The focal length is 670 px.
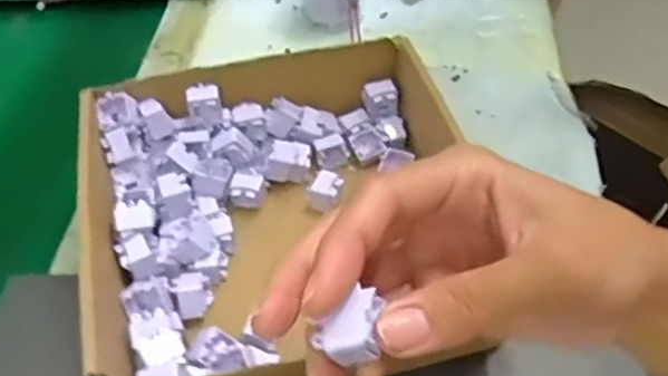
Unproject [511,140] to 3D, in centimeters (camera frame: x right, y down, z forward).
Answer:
(12.7, -3.4, 47.1)

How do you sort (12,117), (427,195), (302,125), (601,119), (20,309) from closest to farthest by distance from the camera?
(427,195)
(20,309)
(302,125)
(12,117)
(601,119)

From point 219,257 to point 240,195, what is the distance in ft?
0.149

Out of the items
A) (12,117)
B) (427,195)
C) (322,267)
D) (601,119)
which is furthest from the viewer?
(601,119)

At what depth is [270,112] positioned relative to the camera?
44.5 cm

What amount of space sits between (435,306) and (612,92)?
2.386ft

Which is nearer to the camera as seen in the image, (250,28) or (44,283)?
(44,283)

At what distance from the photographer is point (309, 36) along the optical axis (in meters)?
0.565

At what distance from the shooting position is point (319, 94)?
1.508 ft

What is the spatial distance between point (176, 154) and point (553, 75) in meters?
0.290

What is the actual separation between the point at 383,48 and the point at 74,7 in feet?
1.098

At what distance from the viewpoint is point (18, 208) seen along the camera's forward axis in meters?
0.504

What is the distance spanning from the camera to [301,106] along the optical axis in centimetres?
45.9

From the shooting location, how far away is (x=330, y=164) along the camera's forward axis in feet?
1.477

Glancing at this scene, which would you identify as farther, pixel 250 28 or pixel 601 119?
pixel 601 119

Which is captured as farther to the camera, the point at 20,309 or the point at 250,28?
the point at 250,28

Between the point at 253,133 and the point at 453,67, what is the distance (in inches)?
6.99

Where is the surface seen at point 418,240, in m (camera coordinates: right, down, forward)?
(0.030, 0.019, 0.238)

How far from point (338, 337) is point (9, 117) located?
18.00 inches

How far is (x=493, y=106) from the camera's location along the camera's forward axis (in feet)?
1.581

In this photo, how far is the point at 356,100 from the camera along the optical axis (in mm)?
465

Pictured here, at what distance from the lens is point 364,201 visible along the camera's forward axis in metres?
0.200

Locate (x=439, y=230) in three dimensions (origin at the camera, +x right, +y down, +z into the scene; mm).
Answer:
(37, 15, 234)
